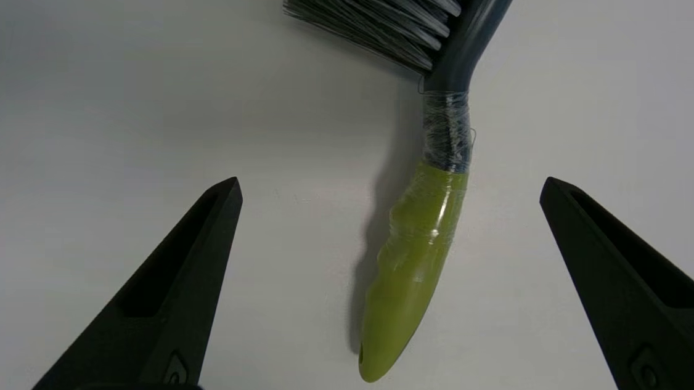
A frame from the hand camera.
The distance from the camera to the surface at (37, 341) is 7.6in.
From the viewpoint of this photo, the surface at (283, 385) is 8.2in away.
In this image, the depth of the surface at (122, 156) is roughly 7.0in.
